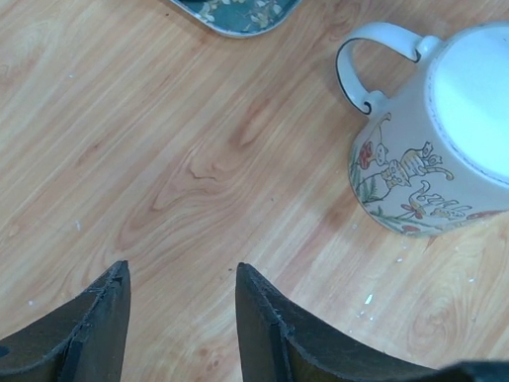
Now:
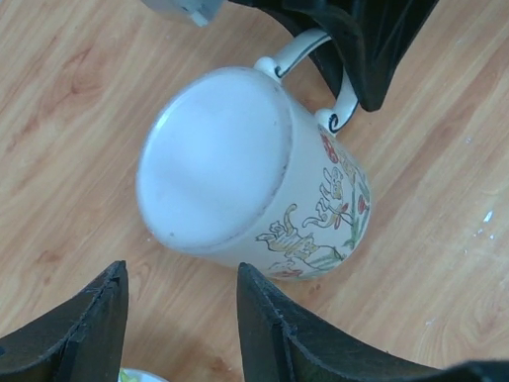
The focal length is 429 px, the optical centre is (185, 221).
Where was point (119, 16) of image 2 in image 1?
[15, 41]
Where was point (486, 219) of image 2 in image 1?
[367, 301]
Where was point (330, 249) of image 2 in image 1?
hidden
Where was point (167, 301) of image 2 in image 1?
hidden
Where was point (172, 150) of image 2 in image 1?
moved
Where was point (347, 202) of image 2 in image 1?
hidden
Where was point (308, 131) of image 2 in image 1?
moved
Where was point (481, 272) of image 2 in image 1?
hidden
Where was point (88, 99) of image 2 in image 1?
out of view
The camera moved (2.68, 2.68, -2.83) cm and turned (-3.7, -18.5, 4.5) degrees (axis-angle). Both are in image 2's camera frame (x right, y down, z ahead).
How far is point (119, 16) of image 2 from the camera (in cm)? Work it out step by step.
Same point in image 1: (15, 41)
Lens distortion: small
With the camera's turn undone = (15, 41) rotated by (3.7, 18.5, -4.5) degrees = (145, 31)
Shift in x = 145 - 119 = 26 px
Pixels from centre = 145 - 185 = -40 px
Depth = (focal length · move right - pixels from centre · move ahead) / shift = (429 · 2.68 - (-40) · (-2.83)) / 26 = (1149.72 - 113.2) / 26 = 1036.52 / 26 = 39.9 cm
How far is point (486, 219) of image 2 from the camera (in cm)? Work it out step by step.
Same point in image 1: (367, 301)
Lens distortion: small
With the camera's turn undone = (367, 301) rotated by (3.7, 18.5, -4.5) degrees = (568, 264)
Shift in x = 568 - 486 = 82 px
Pixels from centre = 568 - 185 = 383 px
Depth = (focal length · move right - pixels from centre · move ahead) / shift = (429 · 2.68 - 383 · (-2.83)) / 82 = (1149.72 - (-1083.89)) / 82 = 2233.61 / 82 = 27.2 cm
